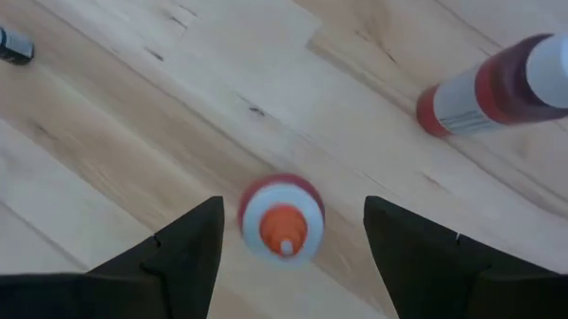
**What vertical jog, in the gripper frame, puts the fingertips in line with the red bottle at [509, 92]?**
1.4 inches up

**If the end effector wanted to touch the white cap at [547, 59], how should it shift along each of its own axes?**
3.5 inches right, 1.9 inches up and 0.6 inches forward

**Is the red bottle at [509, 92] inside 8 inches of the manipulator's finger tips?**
Yes

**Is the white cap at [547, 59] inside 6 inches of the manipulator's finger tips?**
Yes

